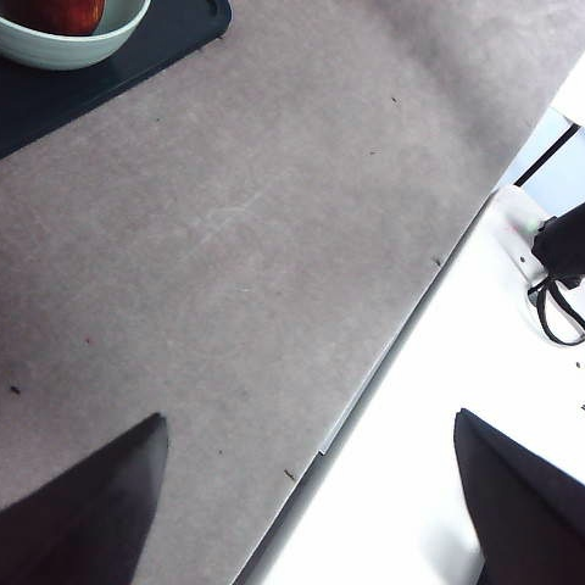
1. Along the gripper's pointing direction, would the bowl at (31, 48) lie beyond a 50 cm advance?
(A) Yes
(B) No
B
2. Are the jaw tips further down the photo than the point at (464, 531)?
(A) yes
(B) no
B
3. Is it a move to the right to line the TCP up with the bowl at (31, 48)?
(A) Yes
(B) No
B
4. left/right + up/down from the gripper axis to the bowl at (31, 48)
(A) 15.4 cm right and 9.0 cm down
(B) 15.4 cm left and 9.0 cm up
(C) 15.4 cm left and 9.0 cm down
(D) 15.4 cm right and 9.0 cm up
B
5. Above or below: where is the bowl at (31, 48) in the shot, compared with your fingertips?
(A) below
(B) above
B
